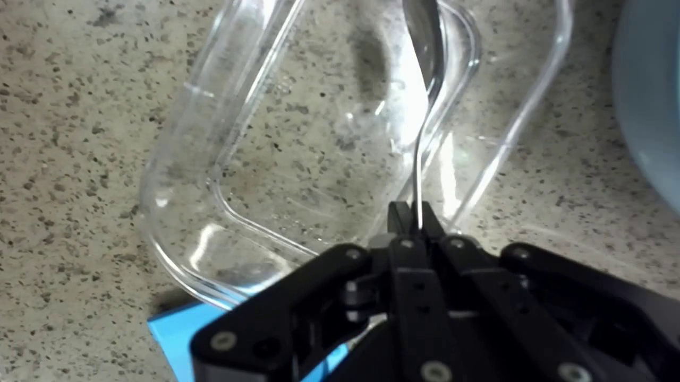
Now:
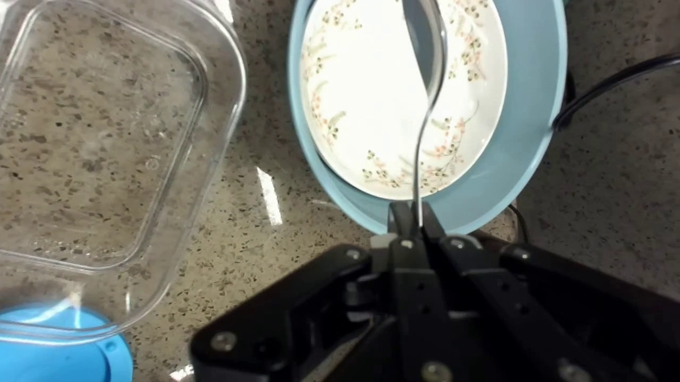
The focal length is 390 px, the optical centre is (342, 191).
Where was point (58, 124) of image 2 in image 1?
[322, 94]
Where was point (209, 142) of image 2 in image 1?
[473, 127]
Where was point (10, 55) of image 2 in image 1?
[291, 18]
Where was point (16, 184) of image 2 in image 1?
[275, 155]
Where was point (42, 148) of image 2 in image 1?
[303, 120]
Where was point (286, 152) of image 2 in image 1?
[565, 149]
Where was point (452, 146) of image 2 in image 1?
out of view
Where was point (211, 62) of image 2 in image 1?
[491, 27]
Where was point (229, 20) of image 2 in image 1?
out of view
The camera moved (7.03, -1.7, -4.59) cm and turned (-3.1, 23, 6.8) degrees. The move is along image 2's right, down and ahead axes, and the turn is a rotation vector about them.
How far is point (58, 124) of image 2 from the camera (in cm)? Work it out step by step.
In image 1: (322, 94)
Lens distortion: small
Corrected for the turn = (322, 94) rotated by (3.1, -23, -6.8) degrees = (136, 72)
Disparity in x = 136 - 58 = 78 px
Pixels from centre = 136 - 342 = -206 px
Depth = (focal length * move right - pixels from centre * move ahead) / disparity = (390 * 7.03 - (-206) * (-4.59)) / 78 = (2741.7 - 945.54) / 78 = 1796.16 / 78 = 23.0 cm
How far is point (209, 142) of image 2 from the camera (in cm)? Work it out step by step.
In image 1: (473, 127)
Lens distortion: small
Corrected for the turn = (473, 127) rotated by (3.1, -23, -6.8) degrees = (303, 103)
Disparity in x = 303 - 209 = 94 px
Pixels from centre = 303 - 342 = -39 px
Depth = (focal length * move right - pixels from centre * move ahead) / disparity = (390 * 7.03 - (-39) * (-4.59)) / 94 = (2741.7 - 179.01) / 94 = 2562.69 / 94 = 27.3 cm
